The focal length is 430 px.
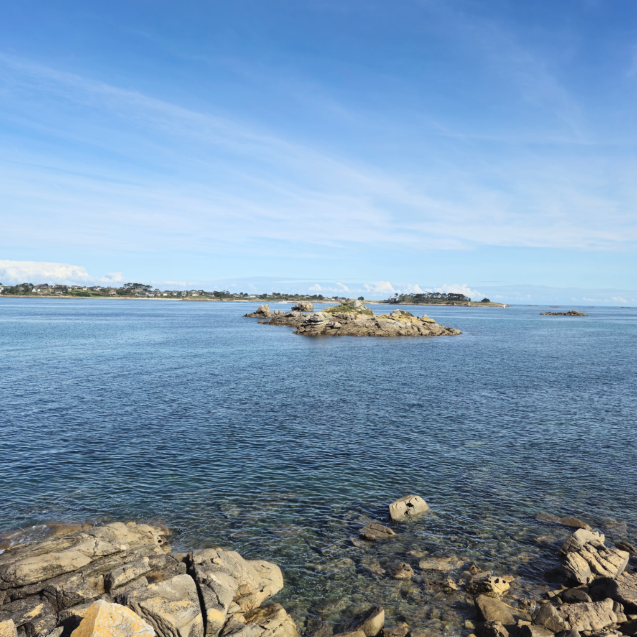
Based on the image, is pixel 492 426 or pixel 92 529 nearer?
pixel 92 529

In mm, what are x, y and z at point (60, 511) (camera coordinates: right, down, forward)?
(-14679, 10996, 24688)

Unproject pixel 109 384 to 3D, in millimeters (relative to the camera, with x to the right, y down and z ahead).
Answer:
(-27574, 8645, 57125)

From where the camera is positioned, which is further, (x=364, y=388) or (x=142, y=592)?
(x=364, y=388)

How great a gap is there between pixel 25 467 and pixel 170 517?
1355 cm

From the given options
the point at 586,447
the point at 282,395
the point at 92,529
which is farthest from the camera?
the point at 282,395

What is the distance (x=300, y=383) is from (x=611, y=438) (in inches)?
1447

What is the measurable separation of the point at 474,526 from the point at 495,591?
19.2 feet

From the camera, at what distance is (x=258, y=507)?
25969 mm

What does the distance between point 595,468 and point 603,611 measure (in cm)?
1863

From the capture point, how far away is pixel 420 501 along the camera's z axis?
25.9m

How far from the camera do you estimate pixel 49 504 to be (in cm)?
2559

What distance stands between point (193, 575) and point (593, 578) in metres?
17.2

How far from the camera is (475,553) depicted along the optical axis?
21.7 metres

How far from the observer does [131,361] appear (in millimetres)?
75312

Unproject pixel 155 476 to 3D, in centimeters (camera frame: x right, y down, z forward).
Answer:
(-1121, 1083, 2978)

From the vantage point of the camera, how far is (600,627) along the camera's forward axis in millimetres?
16000

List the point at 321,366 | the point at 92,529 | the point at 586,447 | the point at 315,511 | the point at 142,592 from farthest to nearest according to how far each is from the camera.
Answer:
the point at 321,366 > the point at 586,447 > the point at 315,511 > the point at 92,529 > the point at 142,592

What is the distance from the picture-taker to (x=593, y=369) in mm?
76188

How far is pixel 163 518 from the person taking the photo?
79.7ft

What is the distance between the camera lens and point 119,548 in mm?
19391

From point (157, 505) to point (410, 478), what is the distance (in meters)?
16.6

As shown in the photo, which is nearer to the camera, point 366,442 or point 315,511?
point 315,511
